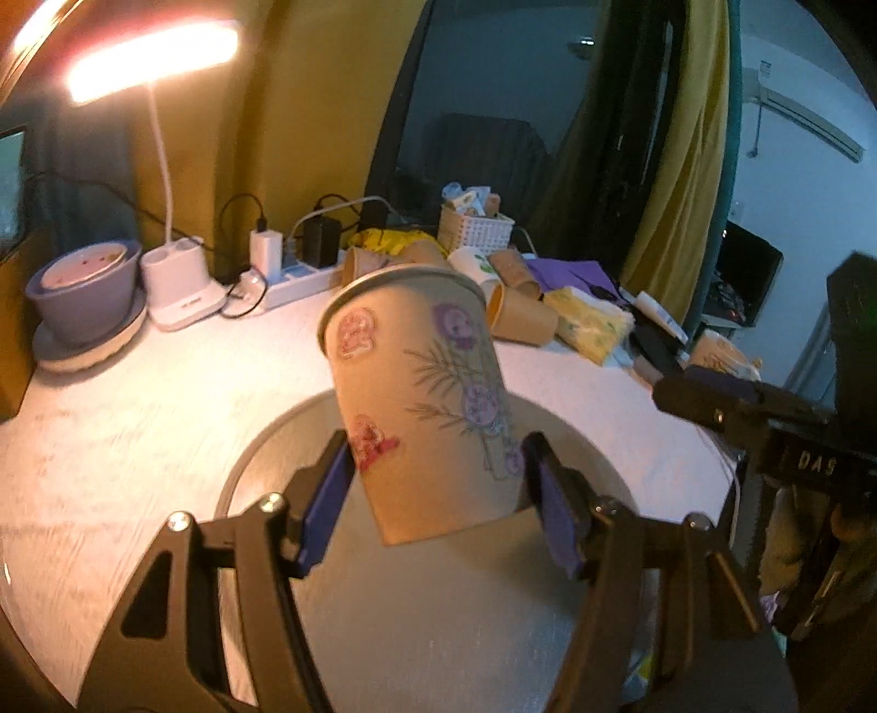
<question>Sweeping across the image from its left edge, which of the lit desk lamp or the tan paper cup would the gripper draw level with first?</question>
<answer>the lit desk lamp</answer>
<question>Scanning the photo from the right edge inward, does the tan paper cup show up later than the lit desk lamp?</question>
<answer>no</answer>
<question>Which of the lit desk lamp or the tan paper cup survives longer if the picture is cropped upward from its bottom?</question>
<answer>the lit desk lamp</answer>
